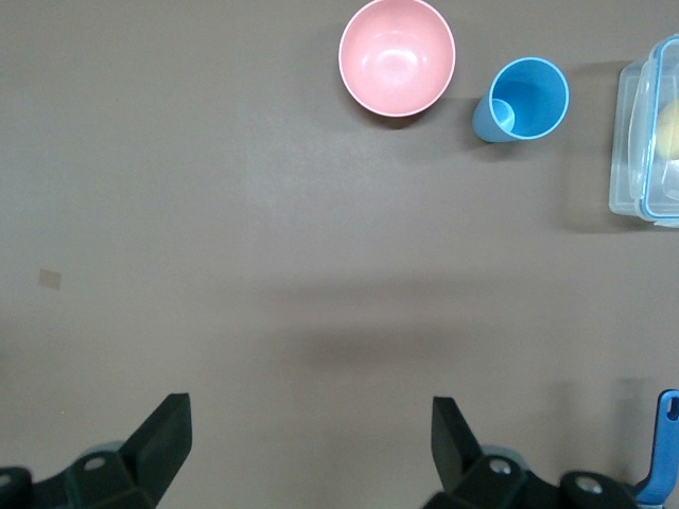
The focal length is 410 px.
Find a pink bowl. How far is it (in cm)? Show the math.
Location: (397, 47)
Opposite edges: (338, 58), (454, 58)
Apparent size = 454 - 338 = 116 px
Real size ≈ 13.6 cm
Depth = focal length * real size / apparent size = 410 * 13.6 / 116 = 48.1 cm
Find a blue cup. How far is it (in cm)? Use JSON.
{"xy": [524, 105], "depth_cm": 49.8}
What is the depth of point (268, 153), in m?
0.543
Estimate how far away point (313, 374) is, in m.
0.574
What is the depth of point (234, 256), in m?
0.557
